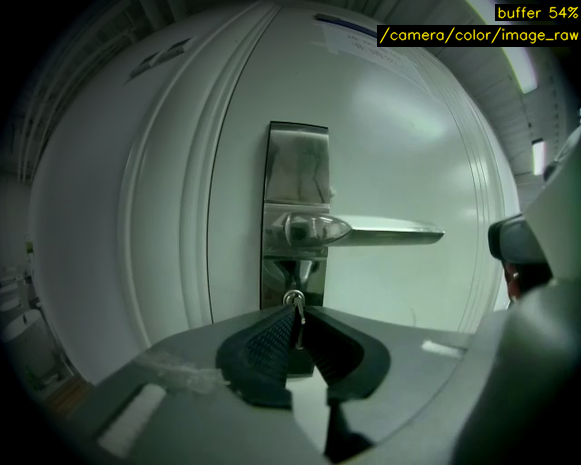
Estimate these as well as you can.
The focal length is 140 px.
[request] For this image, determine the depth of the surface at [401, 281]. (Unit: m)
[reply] 0.148 m
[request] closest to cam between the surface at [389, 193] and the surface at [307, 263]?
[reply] the surface at [307, 263]
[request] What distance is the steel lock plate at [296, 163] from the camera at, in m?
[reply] 0.122 m
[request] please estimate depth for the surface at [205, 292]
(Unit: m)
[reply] 0.119 m
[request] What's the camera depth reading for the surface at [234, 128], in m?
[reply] 0.115 m
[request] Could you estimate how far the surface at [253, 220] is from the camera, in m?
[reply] 0.123 m
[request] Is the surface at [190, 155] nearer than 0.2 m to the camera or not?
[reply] yes
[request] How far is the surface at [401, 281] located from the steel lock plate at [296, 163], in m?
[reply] 0.195 m
